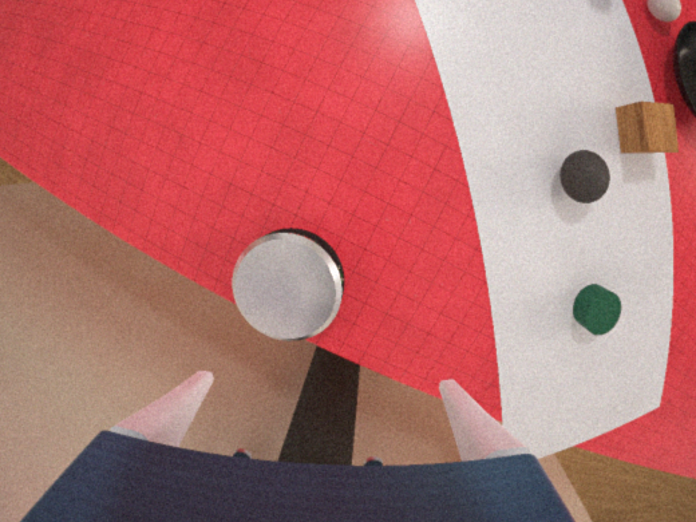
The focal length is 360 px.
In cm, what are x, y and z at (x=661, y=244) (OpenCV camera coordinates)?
(31.0, -1.5, 26.6)

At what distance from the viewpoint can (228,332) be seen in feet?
2.49

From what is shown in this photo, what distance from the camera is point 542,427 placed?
1.039 feet

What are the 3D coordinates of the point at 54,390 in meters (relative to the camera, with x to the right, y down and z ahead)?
(-0.413, 0.184, 0.373)

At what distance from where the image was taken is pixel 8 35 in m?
0.26

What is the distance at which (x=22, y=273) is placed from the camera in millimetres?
518

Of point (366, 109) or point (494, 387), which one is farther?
point (494, 387)

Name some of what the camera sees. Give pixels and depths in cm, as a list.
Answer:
- can (289, 284): 26.3 cm
- cube (647, 127): 20.7 cm
- cylinder (597, 309): 26.1 cm
- ball (585, 176): 22.4 cm

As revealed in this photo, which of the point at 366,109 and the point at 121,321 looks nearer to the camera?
the point at 366,109

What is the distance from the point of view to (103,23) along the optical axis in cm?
25.5

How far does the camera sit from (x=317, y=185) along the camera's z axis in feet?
0.92

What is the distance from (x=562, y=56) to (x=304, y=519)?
1.134 ft

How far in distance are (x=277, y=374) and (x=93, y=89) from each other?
1.981 feet

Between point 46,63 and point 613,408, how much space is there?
74.6 centimetres

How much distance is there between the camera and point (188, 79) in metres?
0.27

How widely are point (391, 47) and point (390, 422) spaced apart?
0.70 metres

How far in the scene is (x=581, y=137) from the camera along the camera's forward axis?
253 millimetres
